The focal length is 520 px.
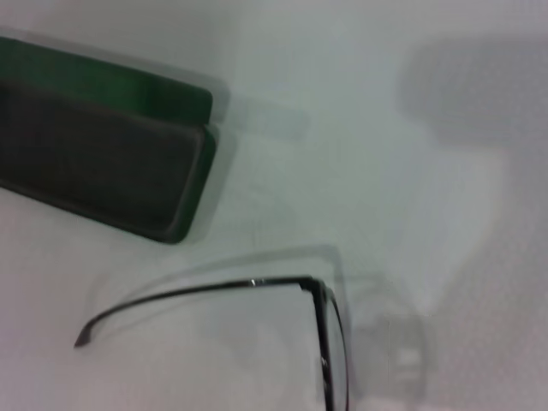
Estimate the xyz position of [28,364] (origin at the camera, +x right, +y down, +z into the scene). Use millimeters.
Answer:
(-143, 90, 298)

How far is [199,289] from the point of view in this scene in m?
0.274

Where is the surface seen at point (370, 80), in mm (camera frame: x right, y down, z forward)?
(46, -64, 263)

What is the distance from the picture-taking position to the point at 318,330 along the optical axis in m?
0.253

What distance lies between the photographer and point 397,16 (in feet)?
0.866

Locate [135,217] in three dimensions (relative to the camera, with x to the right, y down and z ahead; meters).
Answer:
(-0.076, 0.005, 0.274)

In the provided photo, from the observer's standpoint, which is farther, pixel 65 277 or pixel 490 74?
pixel 65 277

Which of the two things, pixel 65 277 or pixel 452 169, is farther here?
pixel 65 277

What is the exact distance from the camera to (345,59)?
26.8cm

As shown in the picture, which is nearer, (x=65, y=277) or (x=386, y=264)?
(x=386, y=264)

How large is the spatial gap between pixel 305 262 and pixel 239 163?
6.3 centimetres

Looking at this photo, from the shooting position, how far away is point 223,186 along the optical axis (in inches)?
10.78

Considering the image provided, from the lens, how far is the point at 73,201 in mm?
287

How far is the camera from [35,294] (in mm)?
305

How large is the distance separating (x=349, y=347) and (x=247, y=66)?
0.155 meters

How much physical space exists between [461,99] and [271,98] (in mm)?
95

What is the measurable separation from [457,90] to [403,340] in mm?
122

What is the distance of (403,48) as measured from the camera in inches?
10.28

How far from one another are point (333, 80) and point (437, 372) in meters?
0.150

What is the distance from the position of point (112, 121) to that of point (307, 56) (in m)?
0.112

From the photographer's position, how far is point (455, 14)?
257 mm
